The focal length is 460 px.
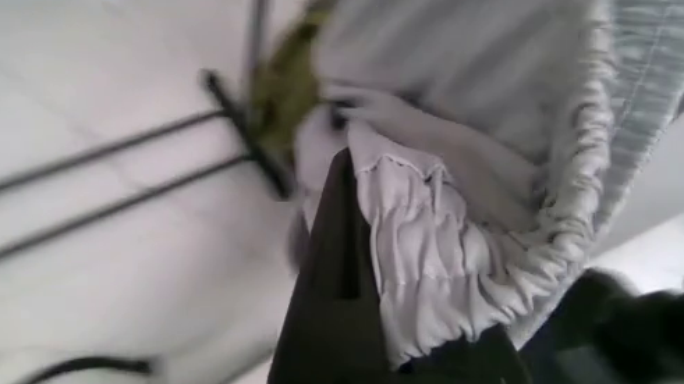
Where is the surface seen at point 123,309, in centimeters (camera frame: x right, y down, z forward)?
(-41.0, 22.1, 84.0)

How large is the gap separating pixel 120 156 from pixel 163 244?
236 millimetres

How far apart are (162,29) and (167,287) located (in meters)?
0.729

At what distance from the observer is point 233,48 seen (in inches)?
48.61

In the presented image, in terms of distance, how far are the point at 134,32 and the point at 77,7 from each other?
0.171 m

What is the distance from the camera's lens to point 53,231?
2.869 feet

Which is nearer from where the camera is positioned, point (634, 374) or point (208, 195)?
point (634, 374)

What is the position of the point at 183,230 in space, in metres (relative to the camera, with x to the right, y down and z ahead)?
(-0.335, 0.081, 0.945)

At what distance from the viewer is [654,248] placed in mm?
1249

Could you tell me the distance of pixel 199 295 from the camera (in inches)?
35.09

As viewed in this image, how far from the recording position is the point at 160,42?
1180 millimetres

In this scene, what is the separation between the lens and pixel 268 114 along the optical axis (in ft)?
2.326

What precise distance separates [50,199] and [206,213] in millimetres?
314

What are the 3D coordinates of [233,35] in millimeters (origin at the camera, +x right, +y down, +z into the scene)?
(-310, -449, 1259)

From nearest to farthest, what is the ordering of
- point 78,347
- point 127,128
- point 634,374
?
point 634,374 → point 78,347 → point 127,128

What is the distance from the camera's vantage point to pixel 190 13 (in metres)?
1.261

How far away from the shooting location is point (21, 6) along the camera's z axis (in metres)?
1.118

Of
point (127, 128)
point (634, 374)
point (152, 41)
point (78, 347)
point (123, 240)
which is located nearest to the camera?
point (634, 374)

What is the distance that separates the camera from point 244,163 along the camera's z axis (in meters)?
1.059

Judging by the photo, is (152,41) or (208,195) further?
(152,41)

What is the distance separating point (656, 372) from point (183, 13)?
4.290ft

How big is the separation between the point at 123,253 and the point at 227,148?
0.332m

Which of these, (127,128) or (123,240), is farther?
(127,128)
